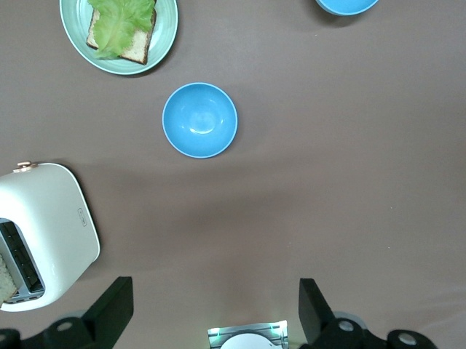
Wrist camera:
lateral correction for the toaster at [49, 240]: left
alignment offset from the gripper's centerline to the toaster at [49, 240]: 0.298 metres left, 0.067 metres down
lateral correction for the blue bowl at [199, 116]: left
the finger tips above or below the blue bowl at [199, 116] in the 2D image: below
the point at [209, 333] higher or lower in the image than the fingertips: lower
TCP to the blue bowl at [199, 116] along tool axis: 0.397 metres
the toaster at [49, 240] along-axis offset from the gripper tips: 0.293 metres
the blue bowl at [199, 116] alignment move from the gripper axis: 0.059 metres left, 0.146 metres up
